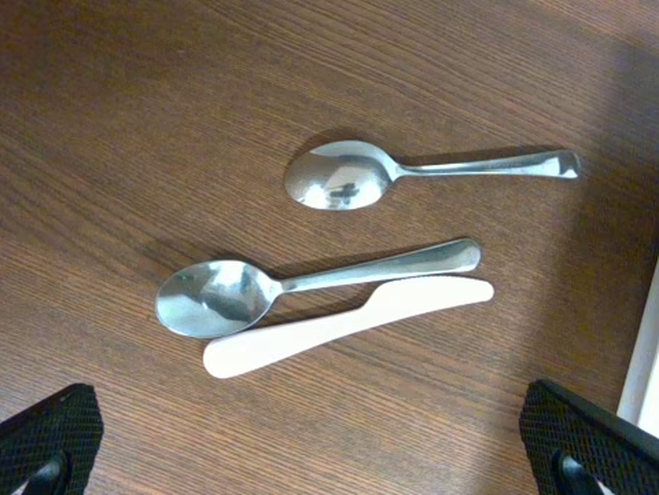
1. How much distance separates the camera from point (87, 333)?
Roughly 24.6cm.
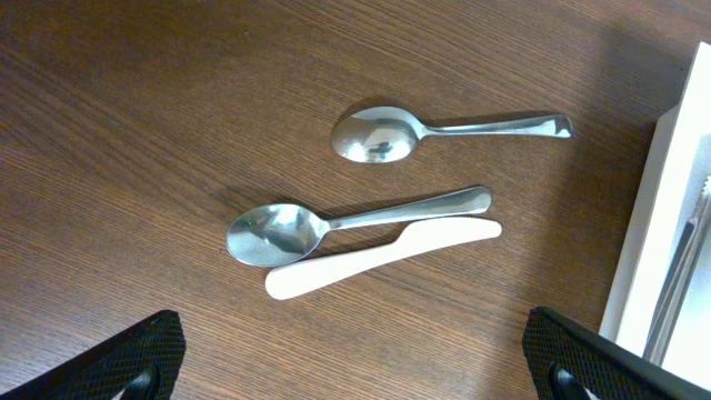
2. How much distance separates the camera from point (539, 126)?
Roughly 28.4cm.
